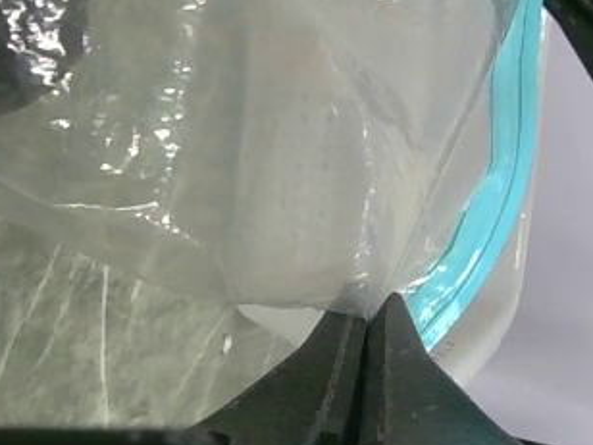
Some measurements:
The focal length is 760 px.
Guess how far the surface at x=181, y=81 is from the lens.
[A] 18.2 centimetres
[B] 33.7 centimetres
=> A
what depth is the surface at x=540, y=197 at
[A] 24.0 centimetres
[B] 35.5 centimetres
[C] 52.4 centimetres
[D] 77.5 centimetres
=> D
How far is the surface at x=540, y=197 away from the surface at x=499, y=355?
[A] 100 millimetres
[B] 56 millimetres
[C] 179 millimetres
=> C
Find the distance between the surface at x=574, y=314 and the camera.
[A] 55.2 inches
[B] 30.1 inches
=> B
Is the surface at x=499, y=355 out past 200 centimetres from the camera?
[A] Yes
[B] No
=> B
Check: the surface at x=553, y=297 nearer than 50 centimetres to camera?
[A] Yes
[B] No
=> B
